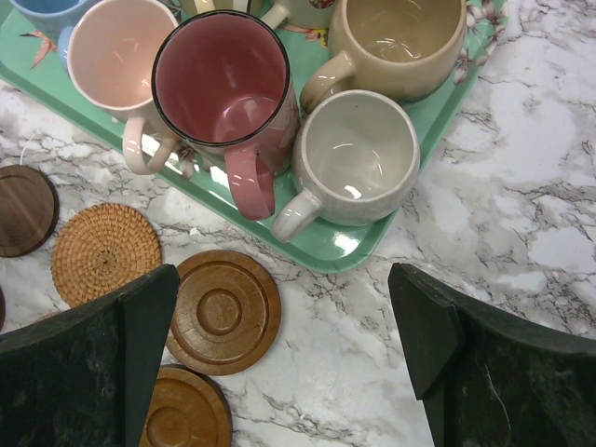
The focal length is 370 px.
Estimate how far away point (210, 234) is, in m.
0.34
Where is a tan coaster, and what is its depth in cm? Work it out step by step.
Location: (106, 247)
Endpoints: (52, 273), (149, 224)
Apparent size = √((149 − 52)² + (273 − 224)²) = 109 px
True size ≈ 10.4 cm
Depth = focal length × true size ÷ apparent size = 370 × 10.4 ÷ 109 = 35.3 cm
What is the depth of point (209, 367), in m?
0.32
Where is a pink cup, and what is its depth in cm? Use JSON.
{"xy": [224, 93], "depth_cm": 30.2}
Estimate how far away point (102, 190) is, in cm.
35.1
